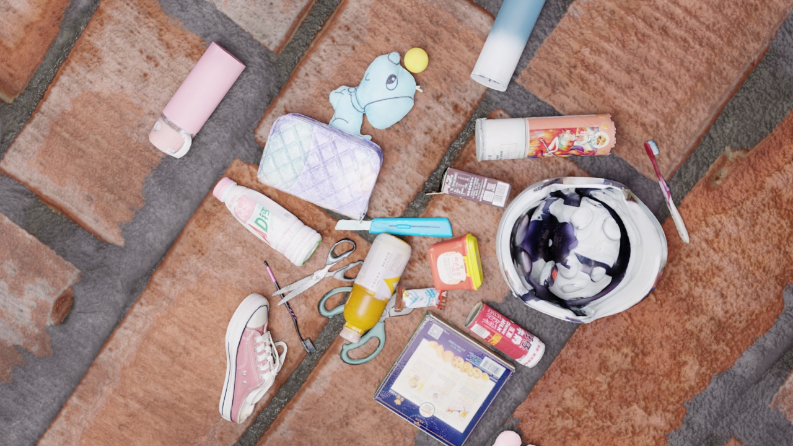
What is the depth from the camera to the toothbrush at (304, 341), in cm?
101.2
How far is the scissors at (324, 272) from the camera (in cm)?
99.9
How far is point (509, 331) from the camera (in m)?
0.952
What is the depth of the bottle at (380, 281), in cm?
96.0
